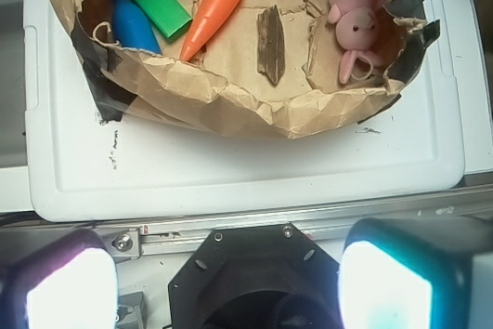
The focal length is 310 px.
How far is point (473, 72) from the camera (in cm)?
29.3
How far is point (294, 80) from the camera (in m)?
0.292
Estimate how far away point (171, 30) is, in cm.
28.3
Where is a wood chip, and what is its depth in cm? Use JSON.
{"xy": [271, 45], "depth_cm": 29.1}
